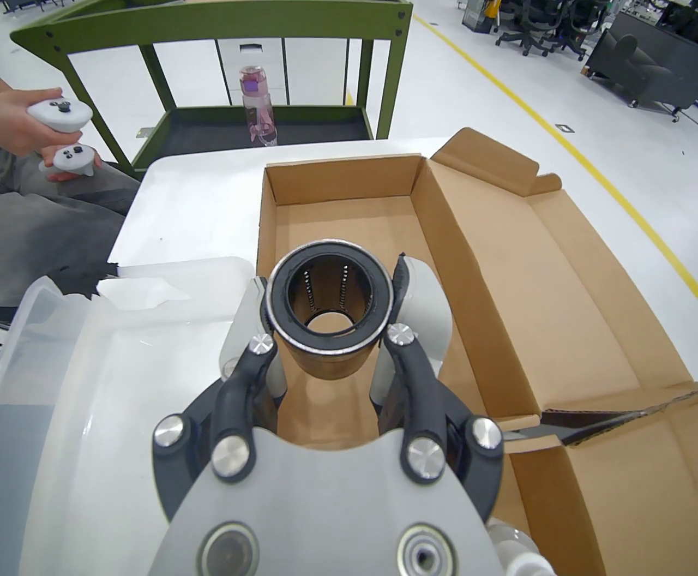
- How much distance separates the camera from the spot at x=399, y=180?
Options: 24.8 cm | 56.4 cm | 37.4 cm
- 37.4 cm
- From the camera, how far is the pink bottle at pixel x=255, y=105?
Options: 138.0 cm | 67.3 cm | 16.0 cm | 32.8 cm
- 67.3 cm
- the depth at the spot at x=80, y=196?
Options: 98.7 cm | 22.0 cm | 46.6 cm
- 46.6 cm
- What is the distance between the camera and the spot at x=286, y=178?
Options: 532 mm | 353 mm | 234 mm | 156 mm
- 353 mm
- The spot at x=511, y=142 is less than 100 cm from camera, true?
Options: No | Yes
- No
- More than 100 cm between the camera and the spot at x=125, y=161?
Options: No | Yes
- No
